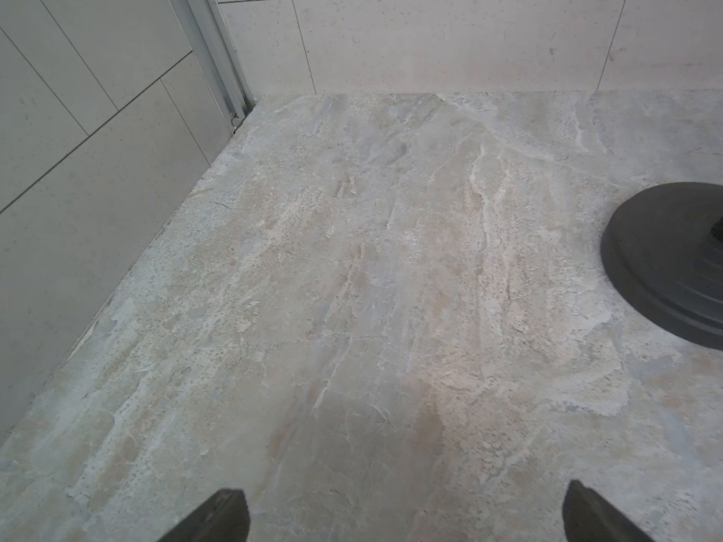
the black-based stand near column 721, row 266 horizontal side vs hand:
Right
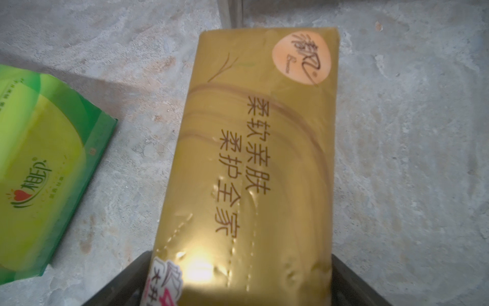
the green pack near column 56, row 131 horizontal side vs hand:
Left
